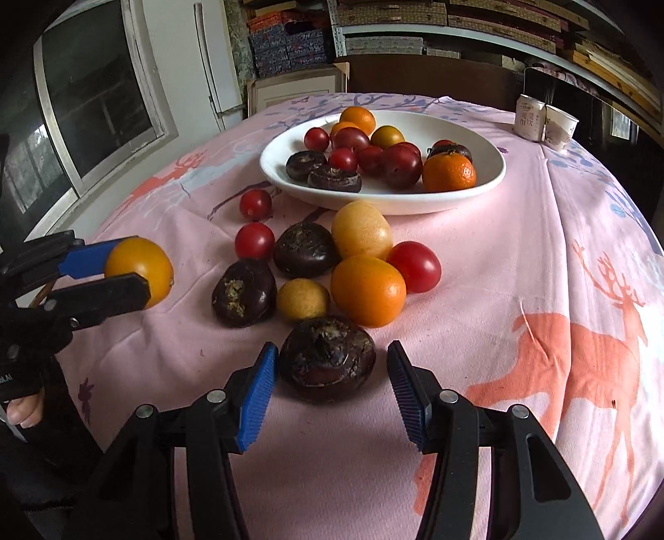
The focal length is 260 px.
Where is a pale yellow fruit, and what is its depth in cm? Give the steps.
Pixel: (362, 231)
Edges: (330, 229), (391, 231)
Span in the image = sqrt((391 - 330)**2 + (231 - 229)**2) = 61 px
Physical span ~ 3.6 cm
Depth = focal length * physical span / span in the image = 260 * 3.6 / 61 = 15.3 cm
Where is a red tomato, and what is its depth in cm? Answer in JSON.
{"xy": [414, 266], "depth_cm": 13.4}
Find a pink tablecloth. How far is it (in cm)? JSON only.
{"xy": [519, 266], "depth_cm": 14.9}
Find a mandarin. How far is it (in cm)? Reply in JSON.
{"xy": [449, 173], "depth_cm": 16.7}
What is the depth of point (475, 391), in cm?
10.3
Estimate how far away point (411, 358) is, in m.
0.122
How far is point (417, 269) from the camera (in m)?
0.134
